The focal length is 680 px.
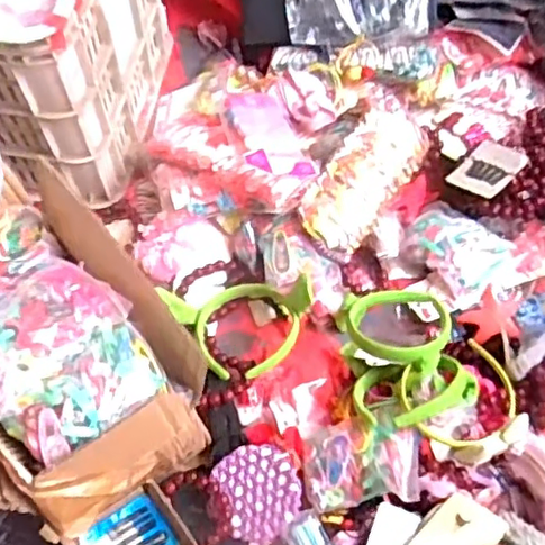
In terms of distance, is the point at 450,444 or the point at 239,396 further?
the point at 239,396

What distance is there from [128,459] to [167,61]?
27.46 inches

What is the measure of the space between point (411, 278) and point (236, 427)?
0.301m

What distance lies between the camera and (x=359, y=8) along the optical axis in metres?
0.980

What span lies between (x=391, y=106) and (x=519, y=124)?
0.184 m

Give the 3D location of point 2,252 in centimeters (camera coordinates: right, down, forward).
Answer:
(-26.2, -1.9, 65.9)

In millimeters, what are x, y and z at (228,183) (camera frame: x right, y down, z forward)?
(-53, -105, 825)

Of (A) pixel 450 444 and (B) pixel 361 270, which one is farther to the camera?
(B) pixel 361 270

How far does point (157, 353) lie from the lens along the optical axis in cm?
60.4

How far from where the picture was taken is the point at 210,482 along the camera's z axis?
71.4cm

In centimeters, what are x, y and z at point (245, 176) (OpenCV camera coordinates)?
(-3.2, -11.2, 82.0)

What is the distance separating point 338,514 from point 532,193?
1.605 ft

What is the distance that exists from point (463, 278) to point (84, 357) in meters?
0.486

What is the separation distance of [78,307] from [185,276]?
0.274 metres

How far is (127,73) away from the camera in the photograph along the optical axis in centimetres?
92.2

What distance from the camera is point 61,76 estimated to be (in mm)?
743

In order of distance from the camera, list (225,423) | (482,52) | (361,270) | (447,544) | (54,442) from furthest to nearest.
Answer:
(482,52), (361,270), (225,423), (447,544), (54,442)

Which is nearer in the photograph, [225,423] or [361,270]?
[225,423]

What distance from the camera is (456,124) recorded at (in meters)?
0.971

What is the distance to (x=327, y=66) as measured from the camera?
97.3 cm

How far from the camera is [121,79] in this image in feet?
2.938

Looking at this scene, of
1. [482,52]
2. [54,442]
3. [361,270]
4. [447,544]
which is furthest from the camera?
[482,52]

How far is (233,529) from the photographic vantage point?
70.0cm
